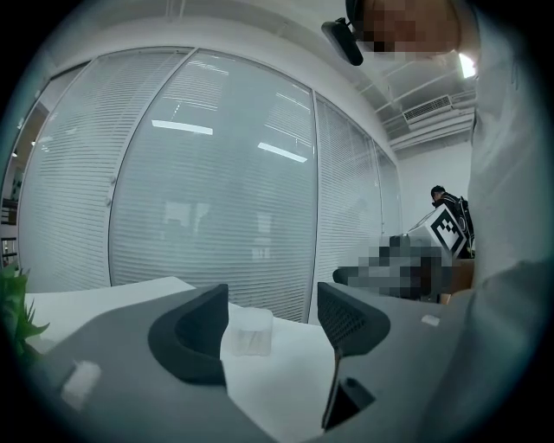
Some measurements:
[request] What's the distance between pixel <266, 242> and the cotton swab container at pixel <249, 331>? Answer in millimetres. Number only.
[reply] 485
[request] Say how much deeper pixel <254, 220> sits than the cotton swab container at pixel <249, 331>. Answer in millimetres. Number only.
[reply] 459
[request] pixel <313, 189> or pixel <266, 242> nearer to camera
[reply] pixel <266, 242>
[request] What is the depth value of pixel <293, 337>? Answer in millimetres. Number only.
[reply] 227
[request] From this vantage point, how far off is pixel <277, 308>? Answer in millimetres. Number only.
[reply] 659
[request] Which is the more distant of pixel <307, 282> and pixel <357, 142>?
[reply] pixel <357, 142>
